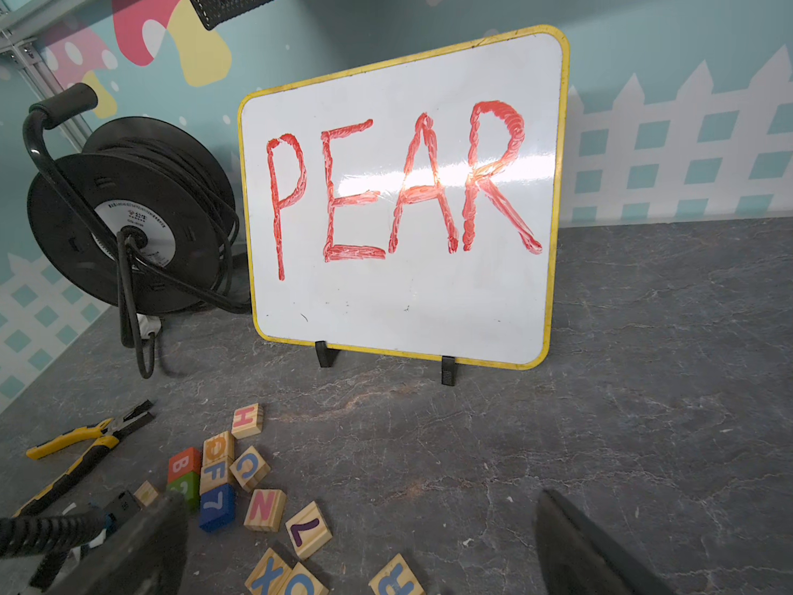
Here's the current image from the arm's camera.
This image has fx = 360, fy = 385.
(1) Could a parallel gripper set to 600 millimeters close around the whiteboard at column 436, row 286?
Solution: yes
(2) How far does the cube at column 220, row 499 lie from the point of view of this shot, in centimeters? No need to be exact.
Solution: 35 centimeters
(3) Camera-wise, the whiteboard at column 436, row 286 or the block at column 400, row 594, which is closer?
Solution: the block
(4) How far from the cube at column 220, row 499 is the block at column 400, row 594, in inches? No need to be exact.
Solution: 7 inches
